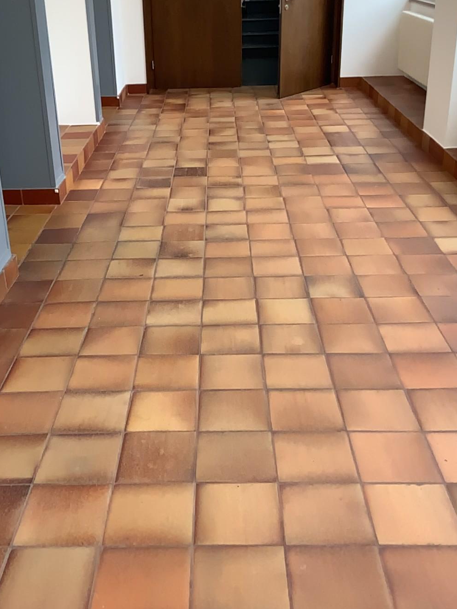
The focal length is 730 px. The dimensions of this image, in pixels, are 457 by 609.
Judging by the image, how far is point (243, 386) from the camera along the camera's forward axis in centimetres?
275

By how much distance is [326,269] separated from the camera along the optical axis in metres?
3.71

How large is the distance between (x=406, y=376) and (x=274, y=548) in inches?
40.3

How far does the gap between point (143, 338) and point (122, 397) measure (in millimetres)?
440

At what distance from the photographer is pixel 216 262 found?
3.81m

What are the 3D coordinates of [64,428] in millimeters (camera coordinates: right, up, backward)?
(-562, -423, -2521)

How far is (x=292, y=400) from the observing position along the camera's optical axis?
2665 millimetres

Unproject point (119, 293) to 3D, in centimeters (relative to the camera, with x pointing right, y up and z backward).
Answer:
(-52, 5, -348)

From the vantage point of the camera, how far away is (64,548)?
203 cm

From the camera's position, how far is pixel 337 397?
2682 mm

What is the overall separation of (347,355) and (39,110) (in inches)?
105

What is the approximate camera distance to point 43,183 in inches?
183

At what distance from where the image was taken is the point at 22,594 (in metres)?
1.89

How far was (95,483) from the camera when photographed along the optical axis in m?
2.27

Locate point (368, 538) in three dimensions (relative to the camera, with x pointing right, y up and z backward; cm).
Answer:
(38, -63, -206)
